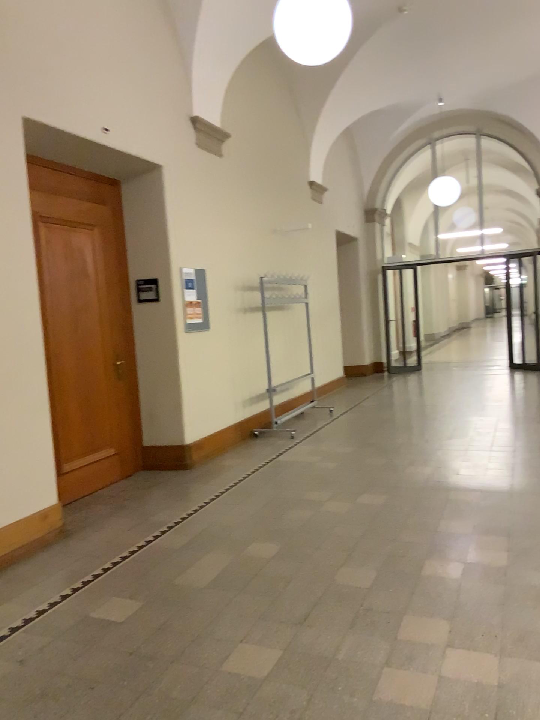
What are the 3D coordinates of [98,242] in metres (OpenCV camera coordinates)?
(-1.42, -0.92, 4.99)

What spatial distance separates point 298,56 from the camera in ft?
12.6

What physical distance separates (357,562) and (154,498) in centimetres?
191

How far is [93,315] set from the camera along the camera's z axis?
16.1ft

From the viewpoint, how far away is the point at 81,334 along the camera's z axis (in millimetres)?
4777

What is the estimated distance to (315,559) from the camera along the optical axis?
3176 millimetres

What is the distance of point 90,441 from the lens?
15.7 feet

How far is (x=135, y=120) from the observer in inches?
188

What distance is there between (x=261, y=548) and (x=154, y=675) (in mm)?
1199

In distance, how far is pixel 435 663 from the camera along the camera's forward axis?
7.24 feet

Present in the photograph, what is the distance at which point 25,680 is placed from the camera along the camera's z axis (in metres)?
2.27

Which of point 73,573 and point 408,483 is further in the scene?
point 408,483

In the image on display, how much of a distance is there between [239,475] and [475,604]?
262cm

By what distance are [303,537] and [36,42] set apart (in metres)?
3.55

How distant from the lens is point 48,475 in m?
3.81

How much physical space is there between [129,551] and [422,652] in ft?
6.01

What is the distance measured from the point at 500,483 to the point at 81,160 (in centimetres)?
394

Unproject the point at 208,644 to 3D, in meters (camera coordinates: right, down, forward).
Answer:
(-0.25, 1.19, 2.44)

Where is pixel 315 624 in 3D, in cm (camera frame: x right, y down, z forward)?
(20, 116, 254)
